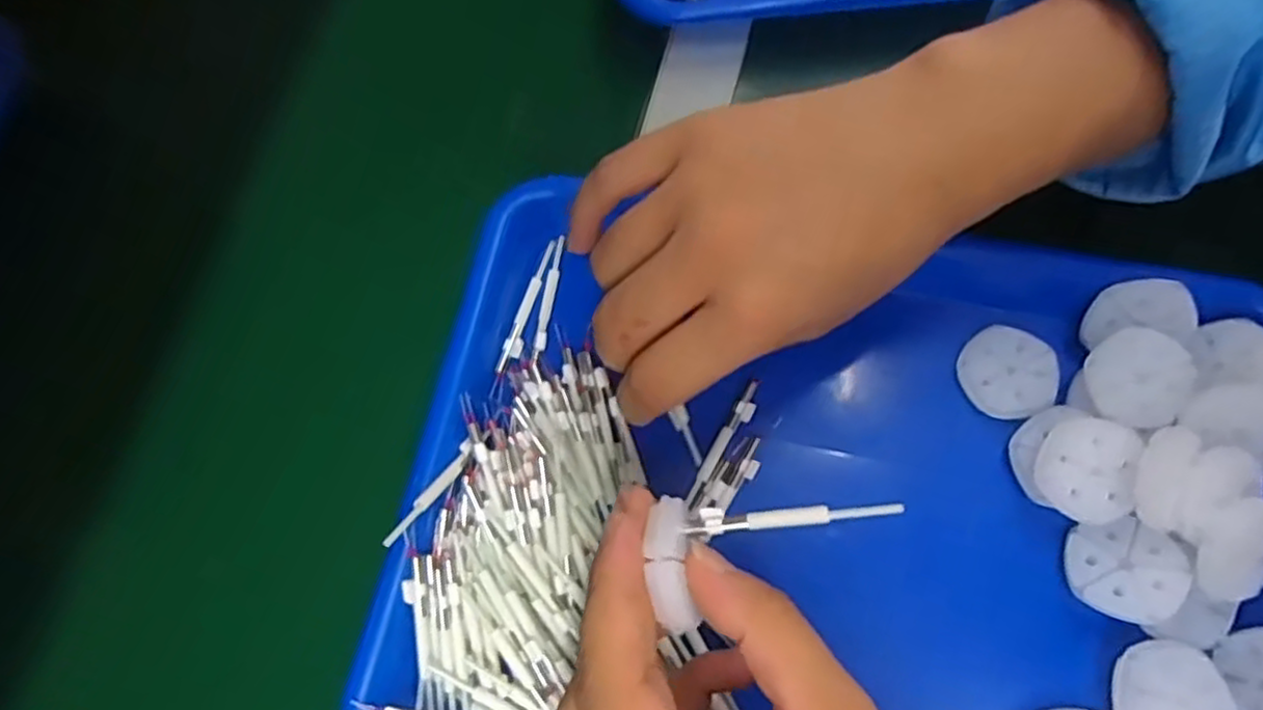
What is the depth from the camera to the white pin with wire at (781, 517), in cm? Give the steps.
Opposite edges: (686, 520), (902, 513)
Real size across the view ≈ 6.5 cm
Size in the image = √((902 − 686)² + (520 − 513)²) = 216 px
Focal length ≈ 730 px
Depth = focal length × real size / size in the image = 730 × 6.5 / 216 = 22.0 cm
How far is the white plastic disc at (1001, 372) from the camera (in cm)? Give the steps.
Opposite edges: (955, 372), (1059, 372)
Real size across the view ≈ 4.3 cm
Size in the image = 1059 − 955 = 104 px
Depth = focal length × real size / size in the image = 730 × 4.3 / 104 = 30.2 cm
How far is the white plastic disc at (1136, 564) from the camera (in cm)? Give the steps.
Opposite edges: (1064, 571), (1192, 571)
Real size across the view ≈ 4.7 cm
Size in the image = 1192 − 1064 = 128 px
Depth = focal length × real size / size in the image = 730 × 4.7 / 128 = 26.8 cm
